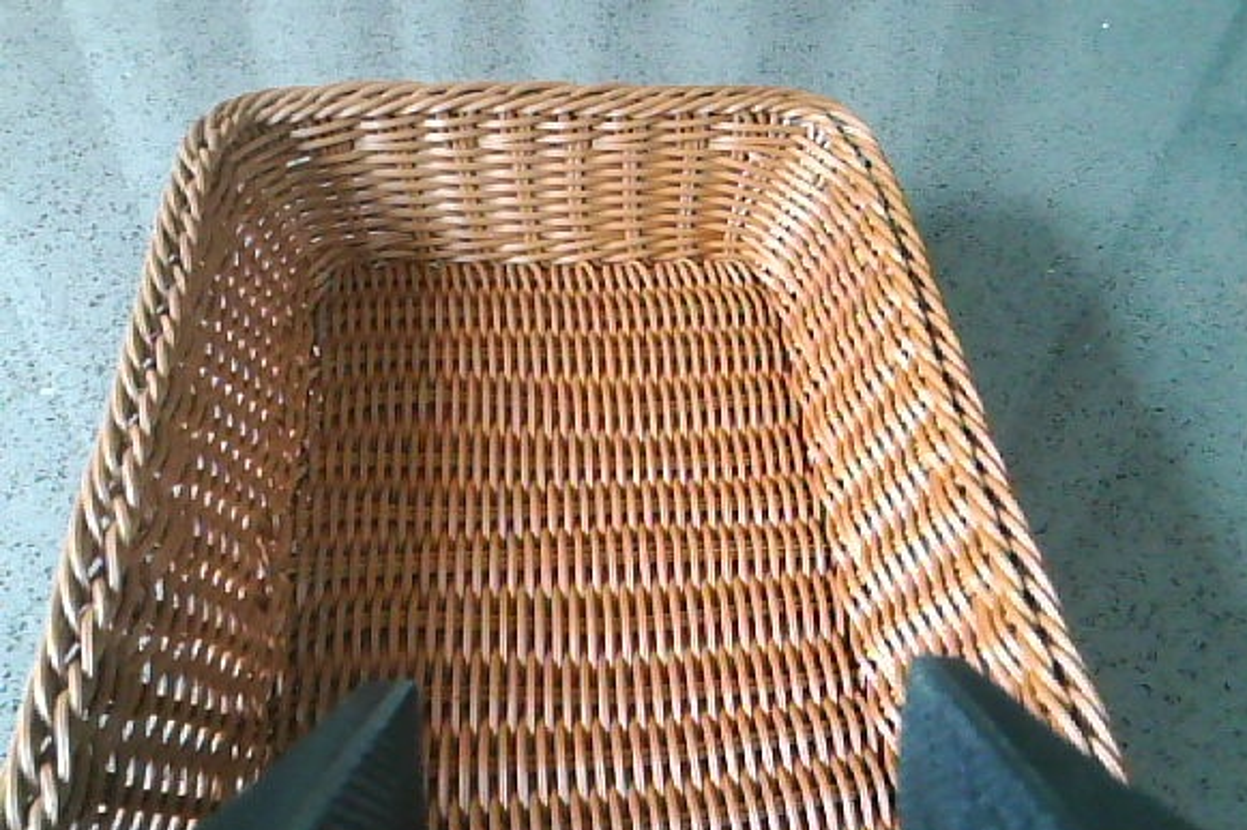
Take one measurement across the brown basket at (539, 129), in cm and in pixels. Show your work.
Actual size ≈ 24.7 cm
Edge pixels: (63, 555), (1039, 555)
Size in the image = 1039 - 63 = 976 px
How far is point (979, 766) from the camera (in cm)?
9.4
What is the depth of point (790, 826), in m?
0.288
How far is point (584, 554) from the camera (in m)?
0.336
